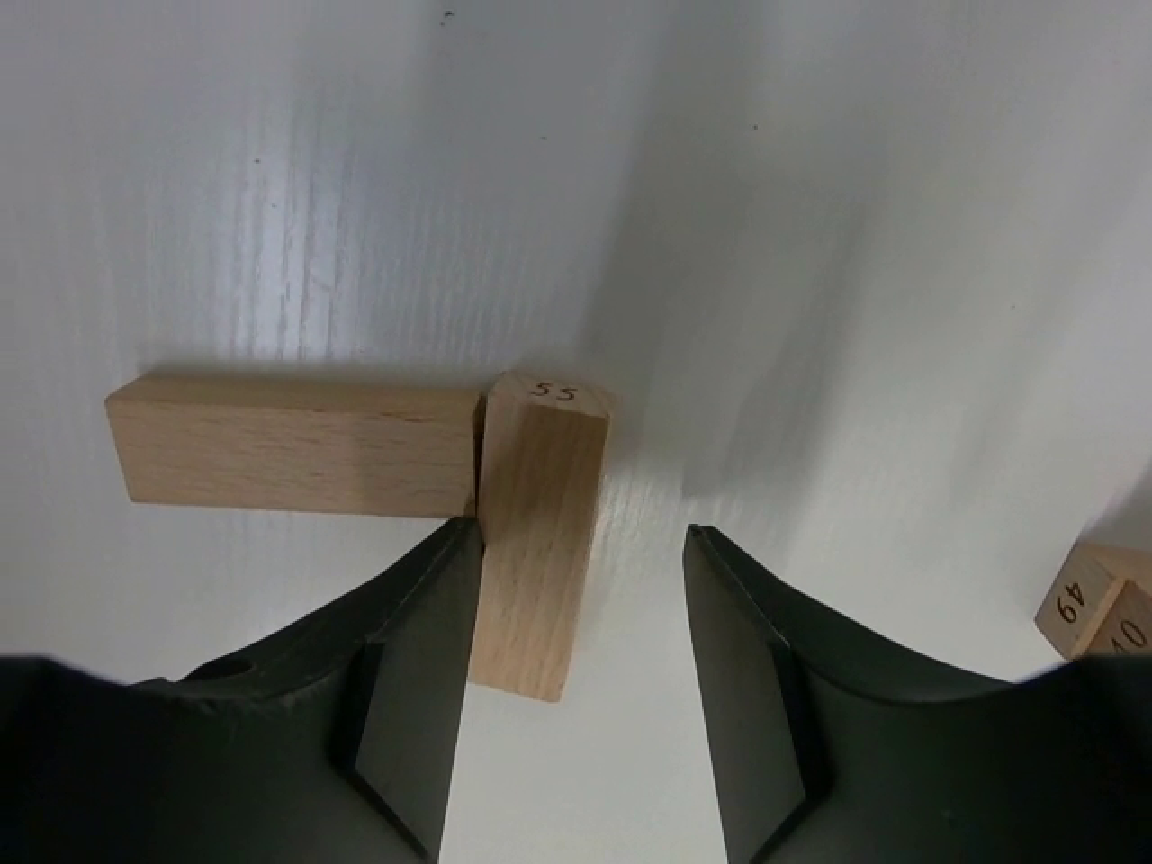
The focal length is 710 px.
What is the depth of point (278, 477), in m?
0.15
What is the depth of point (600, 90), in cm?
12.5
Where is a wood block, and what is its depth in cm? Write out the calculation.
Pixel: (209, 441)
Endpoints: (114, 435), (475, 454)
Apparent size = sqrt((475 - 114)^2 + (454 - 435)^2) = 361 px
Real size: about 7.3 cm
Distance from the camera = focal length * real size / apparent size = 710 * 7.3 / 361 = 14.4 cm
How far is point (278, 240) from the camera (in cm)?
13.7
